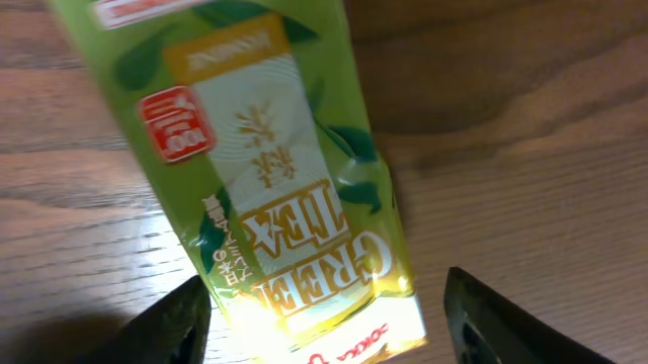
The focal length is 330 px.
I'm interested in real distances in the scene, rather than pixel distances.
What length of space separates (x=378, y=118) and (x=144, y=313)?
93 mm

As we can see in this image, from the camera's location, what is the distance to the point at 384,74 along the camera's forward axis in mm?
115

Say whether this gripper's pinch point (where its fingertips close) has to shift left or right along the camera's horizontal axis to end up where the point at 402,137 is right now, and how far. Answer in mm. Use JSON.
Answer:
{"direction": "right", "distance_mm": 31}

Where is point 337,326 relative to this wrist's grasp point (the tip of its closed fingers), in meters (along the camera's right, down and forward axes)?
(0.006, 0.012, 0.010)

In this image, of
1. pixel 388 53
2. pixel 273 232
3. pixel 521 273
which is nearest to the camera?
pixel 273 232

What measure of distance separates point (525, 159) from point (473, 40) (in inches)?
2.18

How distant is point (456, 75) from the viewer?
12.0 cm

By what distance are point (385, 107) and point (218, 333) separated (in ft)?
0.37

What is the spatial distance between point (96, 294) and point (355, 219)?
0.336ft

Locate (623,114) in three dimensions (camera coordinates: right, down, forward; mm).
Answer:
(128, -28, 138)

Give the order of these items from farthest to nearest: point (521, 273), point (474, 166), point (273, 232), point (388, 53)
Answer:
1. point (521, 273)
2. point (474, 166)
3. point (388, 53)
4. point (273, 232)

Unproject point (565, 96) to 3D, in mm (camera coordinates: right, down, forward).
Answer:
(98, -34, 131)

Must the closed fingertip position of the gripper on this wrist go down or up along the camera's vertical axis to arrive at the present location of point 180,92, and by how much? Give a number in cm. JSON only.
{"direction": "up", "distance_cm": 5.6}

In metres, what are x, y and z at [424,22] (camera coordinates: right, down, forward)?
(0.036, -0.054, 0.112)

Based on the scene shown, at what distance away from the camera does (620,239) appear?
0.530 feet

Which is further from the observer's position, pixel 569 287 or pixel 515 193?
pixel 569 287

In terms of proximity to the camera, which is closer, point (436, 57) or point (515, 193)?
point (436, 57)

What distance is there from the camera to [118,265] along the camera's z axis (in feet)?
0.39

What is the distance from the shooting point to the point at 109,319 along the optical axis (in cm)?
12.6

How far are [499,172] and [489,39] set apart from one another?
0.05 m

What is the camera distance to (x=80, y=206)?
0.11m

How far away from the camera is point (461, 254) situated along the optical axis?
147 millimetres

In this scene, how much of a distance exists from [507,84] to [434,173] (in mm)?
43

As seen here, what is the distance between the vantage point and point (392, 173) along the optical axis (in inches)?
5.03

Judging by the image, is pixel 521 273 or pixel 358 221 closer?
pixel 358 221

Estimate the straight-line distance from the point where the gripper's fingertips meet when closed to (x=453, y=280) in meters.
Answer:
0.04

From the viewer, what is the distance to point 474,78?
122 millimetres
